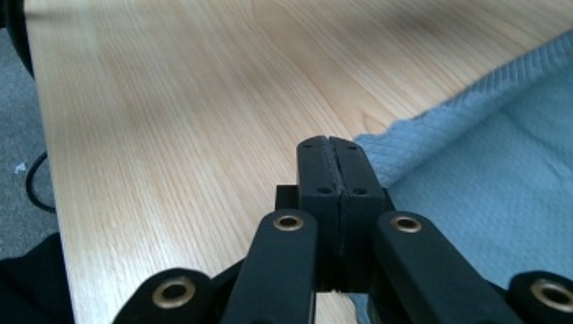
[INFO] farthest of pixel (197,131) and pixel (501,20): Pixel (501,20).
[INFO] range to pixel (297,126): 171 millimeters.
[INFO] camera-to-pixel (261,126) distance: 172 millimeters.
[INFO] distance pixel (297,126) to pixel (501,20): 157 millimeters.
